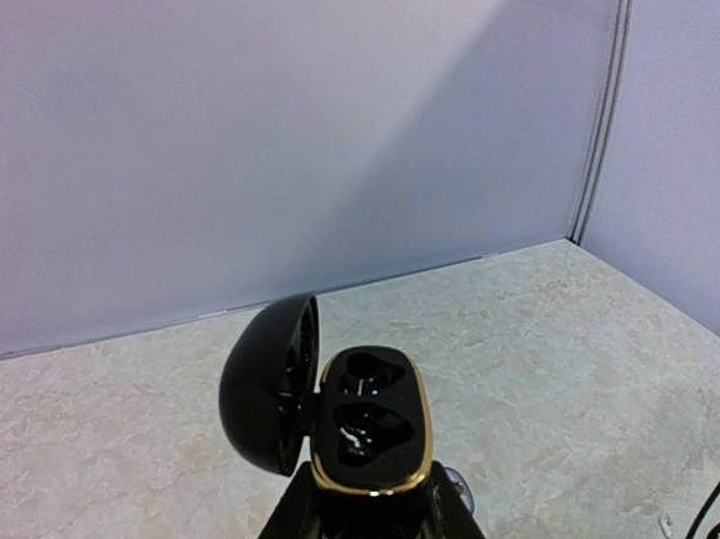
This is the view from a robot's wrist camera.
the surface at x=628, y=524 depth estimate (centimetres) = 30.5
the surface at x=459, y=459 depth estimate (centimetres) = 39.1
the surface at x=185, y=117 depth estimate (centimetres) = 44.9
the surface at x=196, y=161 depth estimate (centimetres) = 48.2
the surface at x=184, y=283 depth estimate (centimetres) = 55.0
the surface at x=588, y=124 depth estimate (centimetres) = 77.2
